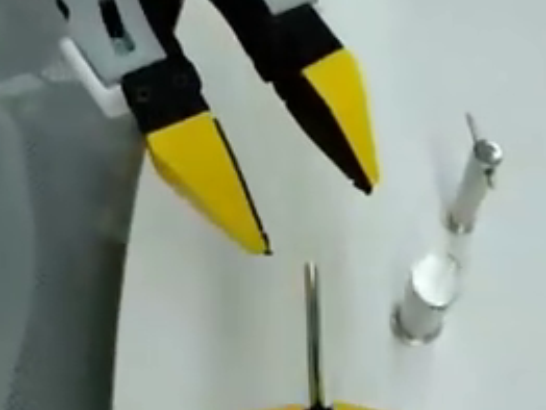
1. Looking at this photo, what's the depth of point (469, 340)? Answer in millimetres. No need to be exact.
approx. 188 mm
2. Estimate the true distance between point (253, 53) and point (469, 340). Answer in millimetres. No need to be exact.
approx. 160 mm
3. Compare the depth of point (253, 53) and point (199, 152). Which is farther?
point (253, 53)
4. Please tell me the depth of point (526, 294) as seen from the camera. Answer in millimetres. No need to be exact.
approx. 193 mm
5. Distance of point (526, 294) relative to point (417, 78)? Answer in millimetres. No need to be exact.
approx. 156 mm
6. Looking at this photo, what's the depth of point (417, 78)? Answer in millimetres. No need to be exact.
approx. 273 mm
